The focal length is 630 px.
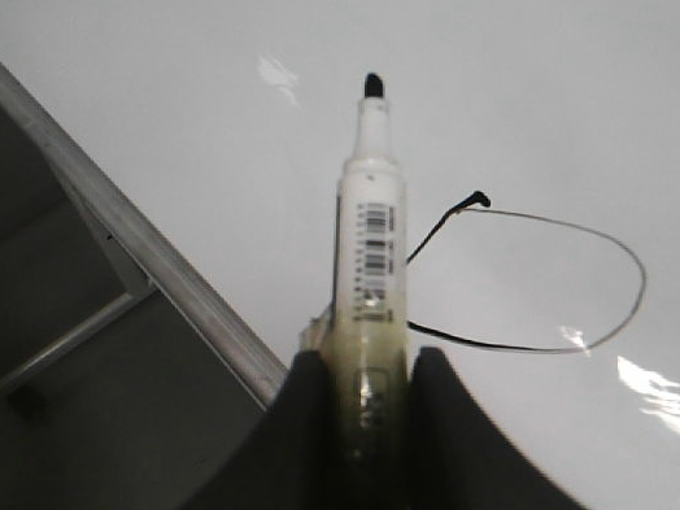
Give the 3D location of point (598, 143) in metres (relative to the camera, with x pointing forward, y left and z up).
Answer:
(0.233, -0.097, 0.042)

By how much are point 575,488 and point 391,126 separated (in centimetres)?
16.4

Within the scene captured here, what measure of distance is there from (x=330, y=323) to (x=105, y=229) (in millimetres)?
267

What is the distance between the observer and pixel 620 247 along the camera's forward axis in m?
0.232

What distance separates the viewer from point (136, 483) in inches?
44.83

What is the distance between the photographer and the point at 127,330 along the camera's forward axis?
1.255 m

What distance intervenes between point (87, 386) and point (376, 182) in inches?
47.93

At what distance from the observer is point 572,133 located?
0.777 ft

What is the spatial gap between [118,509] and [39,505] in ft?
0.431

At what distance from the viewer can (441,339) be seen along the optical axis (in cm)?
27.0

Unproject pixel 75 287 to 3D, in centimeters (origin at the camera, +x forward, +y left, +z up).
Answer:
(130.3, 52.2, -6.3)

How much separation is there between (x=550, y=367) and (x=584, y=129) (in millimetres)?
93

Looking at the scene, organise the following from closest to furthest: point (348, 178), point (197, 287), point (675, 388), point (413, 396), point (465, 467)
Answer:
point (465, 467) < point (413, 396) < point (348, 178) < point (675, 388) < point (197, 287)

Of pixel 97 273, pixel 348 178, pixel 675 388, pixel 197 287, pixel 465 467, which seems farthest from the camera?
pixel 97 273

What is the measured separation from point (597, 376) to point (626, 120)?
97 mm

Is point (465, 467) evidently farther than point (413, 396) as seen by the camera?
No

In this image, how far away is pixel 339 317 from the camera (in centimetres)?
11.9

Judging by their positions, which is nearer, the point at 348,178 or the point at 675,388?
the point at 348,178

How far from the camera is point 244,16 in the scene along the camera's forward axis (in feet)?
1.004

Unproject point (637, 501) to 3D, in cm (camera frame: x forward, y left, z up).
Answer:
(23.7, -11.1, -9.1)

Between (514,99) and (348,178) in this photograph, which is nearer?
(348,178)

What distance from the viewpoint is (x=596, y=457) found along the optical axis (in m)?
0.242

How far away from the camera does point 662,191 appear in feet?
0.733
